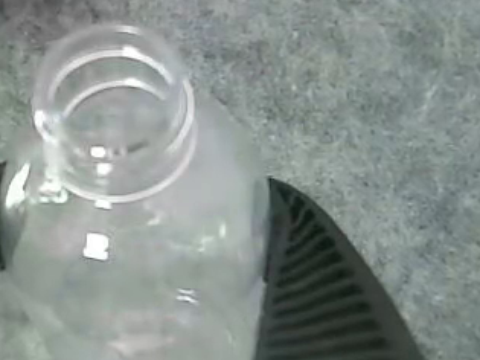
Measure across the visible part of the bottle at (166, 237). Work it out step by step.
Actual size: about 4.4 cm
Edge pixels: (1, 231), (264, 241)
Apparent size = sqrt((264 - 1)^2 + (241 - 231)^2) = 263 px
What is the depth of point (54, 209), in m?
0.109
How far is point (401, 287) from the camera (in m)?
0.218
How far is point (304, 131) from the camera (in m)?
0.227
